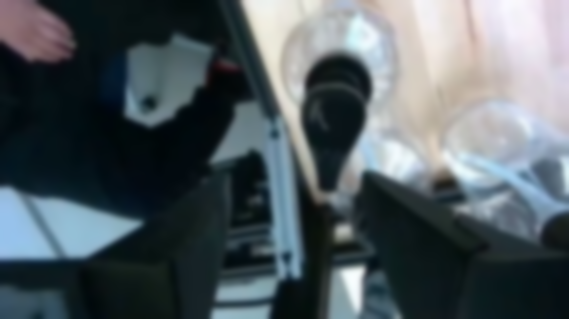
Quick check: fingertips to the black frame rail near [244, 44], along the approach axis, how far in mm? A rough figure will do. 239
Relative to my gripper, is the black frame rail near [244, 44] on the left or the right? left
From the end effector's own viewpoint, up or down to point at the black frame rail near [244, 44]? up
